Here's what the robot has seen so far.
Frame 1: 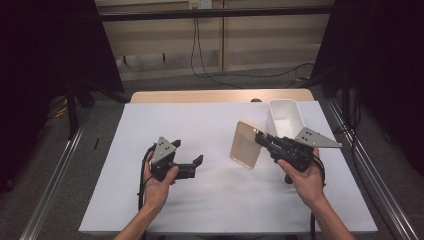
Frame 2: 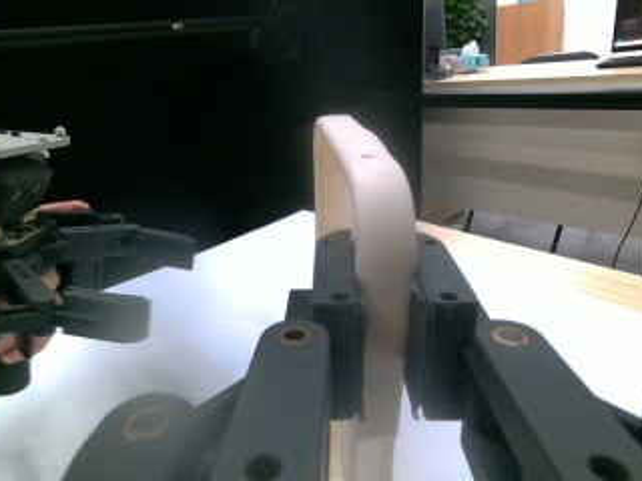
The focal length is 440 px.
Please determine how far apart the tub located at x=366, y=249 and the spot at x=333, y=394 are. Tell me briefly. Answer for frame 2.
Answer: Around 27 mm.
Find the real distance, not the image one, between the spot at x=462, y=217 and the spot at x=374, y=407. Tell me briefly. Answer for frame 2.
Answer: Approximately 2162 mm.
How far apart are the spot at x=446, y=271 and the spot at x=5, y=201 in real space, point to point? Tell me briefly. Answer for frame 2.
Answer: ~250 mm
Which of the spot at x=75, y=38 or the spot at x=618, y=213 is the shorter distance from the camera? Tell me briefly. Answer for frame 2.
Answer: The spot at x=75, y=38, by the look of it.
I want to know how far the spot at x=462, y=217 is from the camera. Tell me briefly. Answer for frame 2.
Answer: 2134 mm.
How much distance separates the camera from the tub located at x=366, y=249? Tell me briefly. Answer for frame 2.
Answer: Looks like 82 mm.
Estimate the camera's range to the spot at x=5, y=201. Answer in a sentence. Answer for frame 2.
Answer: The depth is 239 mm.
